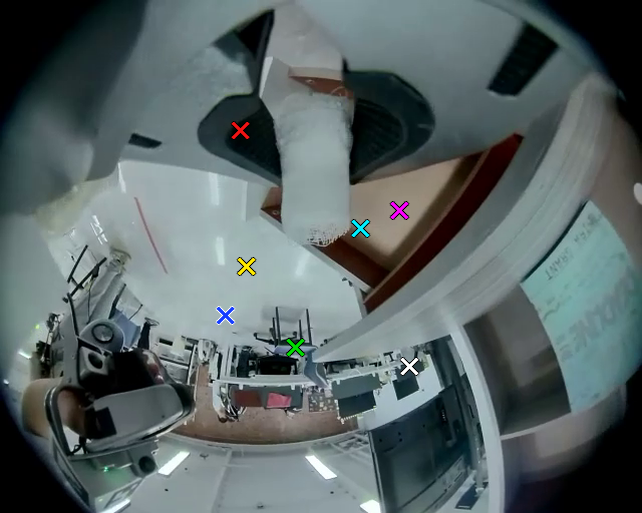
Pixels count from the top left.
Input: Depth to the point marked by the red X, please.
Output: roughly 0.05 metres
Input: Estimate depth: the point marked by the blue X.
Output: roughly 1.65 metres
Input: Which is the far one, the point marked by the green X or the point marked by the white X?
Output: the point marked by the white X
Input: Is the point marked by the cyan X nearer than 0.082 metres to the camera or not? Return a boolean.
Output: false
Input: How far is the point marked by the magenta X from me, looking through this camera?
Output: roughly 0.16 metres
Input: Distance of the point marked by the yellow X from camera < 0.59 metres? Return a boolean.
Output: false
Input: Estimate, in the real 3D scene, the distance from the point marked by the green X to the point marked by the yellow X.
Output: roughly 0.90 metres
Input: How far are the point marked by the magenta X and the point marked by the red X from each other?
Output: roughly 0.17 metres
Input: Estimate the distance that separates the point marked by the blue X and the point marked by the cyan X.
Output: roughly 2.06 metres
